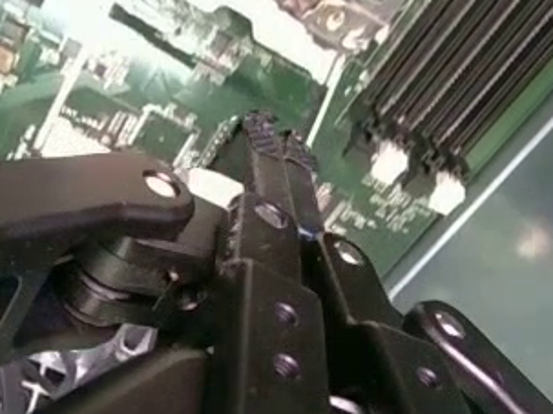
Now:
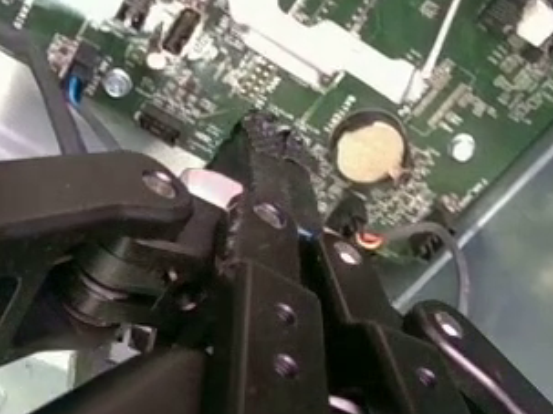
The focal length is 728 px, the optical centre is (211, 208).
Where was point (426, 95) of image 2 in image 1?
hidden
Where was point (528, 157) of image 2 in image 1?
[408, 261]
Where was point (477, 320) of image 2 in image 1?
hidden
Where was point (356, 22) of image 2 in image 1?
hidden
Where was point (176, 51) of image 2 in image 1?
hidden
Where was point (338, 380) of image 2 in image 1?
on the gripper
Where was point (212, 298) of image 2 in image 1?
on the gripper
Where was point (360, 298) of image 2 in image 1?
on the gripper
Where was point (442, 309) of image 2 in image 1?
on the gripper
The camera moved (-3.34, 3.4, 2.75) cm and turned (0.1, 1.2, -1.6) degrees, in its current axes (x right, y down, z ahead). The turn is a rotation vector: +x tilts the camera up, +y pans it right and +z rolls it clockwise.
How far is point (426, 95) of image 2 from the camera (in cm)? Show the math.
Same point in image 1: hidden, so can't triangulate
Depth by eye ≈ 20.2 cm
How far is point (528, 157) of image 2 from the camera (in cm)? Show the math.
Same point in image 1: (408, 261)
Lens distortion: small
Without the rotation = (408, 261) rotated by (-0.1, -1.2, 1.6) degrees = (390, 267)
Parallax in x = 390 - 528 = -138 px
Pixels from centre = 390 - 211 = 179 px
Depth = (focal length * move right - pixels from centre * move ahead) / parallax = (728 * (-3.34) - 179 * 2.75) / (-138) = (-2431.52 - 492.25) / (-138) = -2923.77 / (-138) = 21.2 cm
